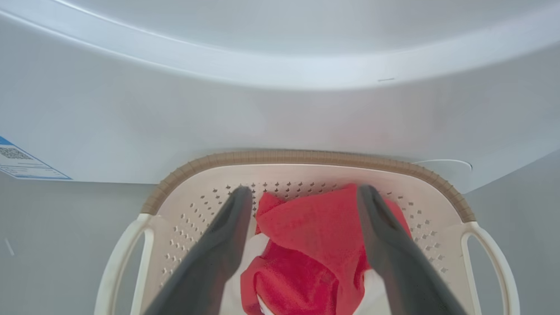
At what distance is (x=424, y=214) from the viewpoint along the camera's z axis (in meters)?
0.248

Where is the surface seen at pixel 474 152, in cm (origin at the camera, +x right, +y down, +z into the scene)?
(22.9, -0.6, 29.9)

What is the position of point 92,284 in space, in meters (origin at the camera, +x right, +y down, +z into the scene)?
(-0.219, 0.150, 0.325)

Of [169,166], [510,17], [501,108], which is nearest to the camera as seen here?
[510,17]

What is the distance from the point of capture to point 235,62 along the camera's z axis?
7.80 inches

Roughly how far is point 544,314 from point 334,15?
56.8cm

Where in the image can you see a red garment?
[309,267]

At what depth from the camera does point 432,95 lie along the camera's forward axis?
0.693 feet

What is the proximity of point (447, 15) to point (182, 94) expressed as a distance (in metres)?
0.194

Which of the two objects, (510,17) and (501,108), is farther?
(501,108)

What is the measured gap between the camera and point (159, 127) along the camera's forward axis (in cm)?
26.3

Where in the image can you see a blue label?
(2, 156)

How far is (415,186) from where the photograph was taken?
24.8 cm

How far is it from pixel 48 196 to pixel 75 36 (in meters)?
0.281

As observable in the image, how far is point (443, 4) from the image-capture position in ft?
0.516

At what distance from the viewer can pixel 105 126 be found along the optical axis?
0.892 ft

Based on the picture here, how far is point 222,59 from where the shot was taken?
19.7 centimetres

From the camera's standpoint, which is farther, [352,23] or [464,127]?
[464,127]

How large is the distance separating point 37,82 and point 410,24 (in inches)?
10.77
